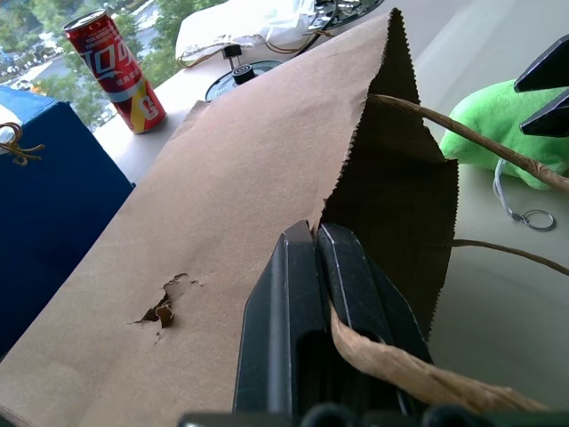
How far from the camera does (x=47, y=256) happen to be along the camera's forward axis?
10.52 inches

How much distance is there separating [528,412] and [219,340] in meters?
0.078

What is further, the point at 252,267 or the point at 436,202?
the point at 436,202

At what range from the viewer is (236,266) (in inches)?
4.84

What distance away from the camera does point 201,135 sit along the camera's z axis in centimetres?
20.9

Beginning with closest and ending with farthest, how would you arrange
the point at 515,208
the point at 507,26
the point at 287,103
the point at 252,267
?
1. the point at 252,267
2. the point at 287,103
3. the point at 515,208
4. the point at 507,26

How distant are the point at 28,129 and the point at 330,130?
0.221 m

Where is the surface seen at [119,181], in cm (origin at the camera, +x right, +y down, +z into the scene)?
(-13.9, -3.1, 29.8)

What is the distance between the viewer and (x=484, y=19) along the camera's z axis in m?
0.403

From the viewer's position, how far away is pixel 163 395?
10.7 centimetres

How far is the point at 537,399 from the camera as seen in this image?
0.170m

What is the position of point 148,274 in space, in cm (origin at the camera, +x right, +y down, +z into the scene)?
(-5.8, 2.4, 15.2)

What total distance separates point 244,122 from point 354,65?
6.3cm

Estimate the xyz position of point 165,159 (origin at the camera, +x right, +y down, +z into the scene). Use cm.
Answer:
(-7.3, -3.6, 21.9)

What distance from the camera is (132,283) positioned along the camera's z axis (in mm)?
155

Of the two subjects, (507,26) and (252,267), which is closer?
(252,267)

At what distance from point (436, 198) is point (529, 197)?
0.391 feet

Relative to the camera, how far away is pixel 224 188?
0.155m

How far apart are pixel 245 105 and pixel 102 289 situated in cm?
11.9

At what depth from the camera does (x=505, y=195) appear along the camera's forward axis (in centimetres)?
24.8

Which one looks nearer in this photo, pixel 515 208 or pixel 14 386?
pixel 14 386

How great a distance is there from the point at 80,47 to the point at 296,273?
1.589 ft

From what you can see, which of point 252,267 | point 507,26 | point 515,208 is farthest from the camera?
point 507,26
